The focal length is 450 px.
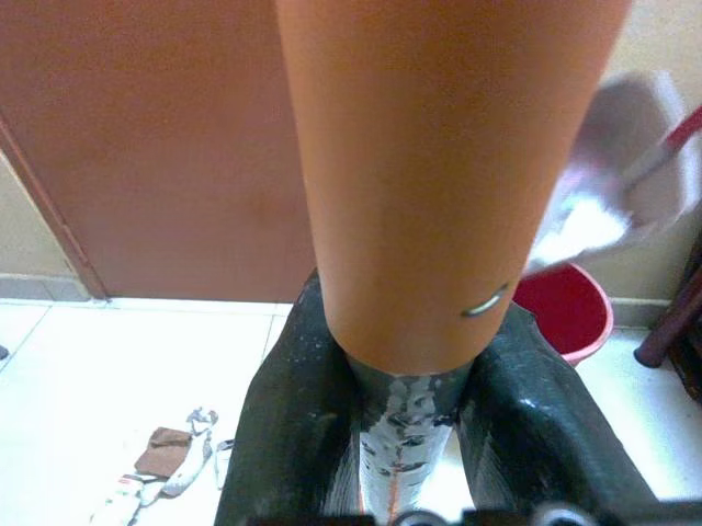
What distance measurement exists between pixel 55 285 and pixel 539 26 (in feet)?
4.148

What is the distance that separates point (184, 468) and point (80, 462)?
202 mm

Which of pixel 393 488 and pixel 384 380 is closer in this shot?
pixel 384 380

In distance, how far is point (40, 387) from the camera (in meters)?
0.913

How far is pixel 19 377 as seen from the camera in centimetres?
92.9

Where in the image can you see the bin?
[570, 318]

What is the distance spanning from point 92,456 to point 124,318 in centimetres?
32.7

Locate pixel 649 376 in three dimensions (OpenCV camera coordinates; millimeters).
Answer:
(609, 236, 930)

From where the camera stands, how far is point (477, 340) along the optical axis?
6.1 centimetres

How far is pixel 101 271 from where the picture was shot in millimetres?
1036

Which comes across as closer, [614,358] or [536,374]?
[536,374]

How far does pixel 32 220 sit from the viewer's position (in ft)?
3.130

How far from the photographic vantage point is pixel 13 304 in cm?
108.2

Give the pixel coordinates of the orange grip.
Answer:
(439,164)

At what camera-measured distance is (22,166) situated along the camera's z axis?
0.859m

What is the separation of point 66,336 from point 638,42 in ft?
3.981

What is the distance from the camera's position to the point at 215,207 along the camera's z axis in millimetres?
890

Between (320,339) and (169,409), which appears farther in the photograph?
(169,409)

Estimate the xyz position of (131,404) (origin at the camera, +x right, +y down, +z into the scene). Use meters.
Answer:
(-0.444, 0.280, 0.882)
